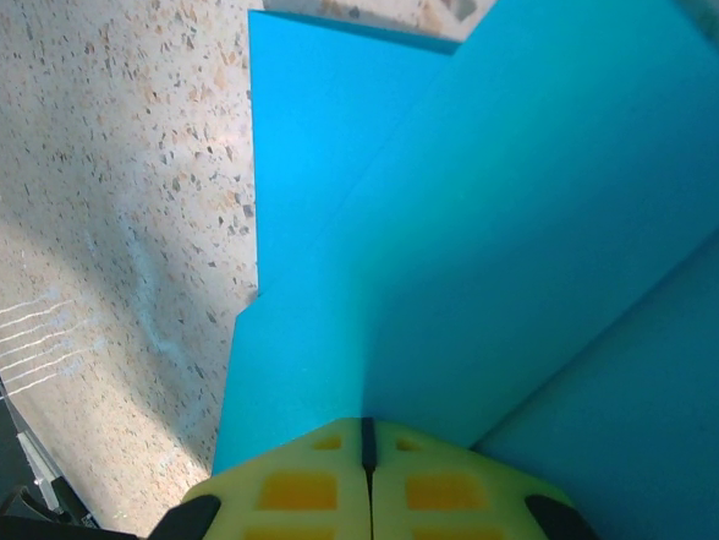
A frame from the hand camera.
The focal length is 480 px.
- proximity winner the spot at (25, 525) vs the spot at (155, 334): The spot at (25, 525)
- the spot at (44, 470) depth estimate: 20.6 inches
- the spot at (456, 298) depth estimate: 2.6 inches
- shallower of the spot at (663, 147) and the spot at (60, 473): The spot at (663, 147)
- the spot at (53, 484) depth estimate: 18.5 inches
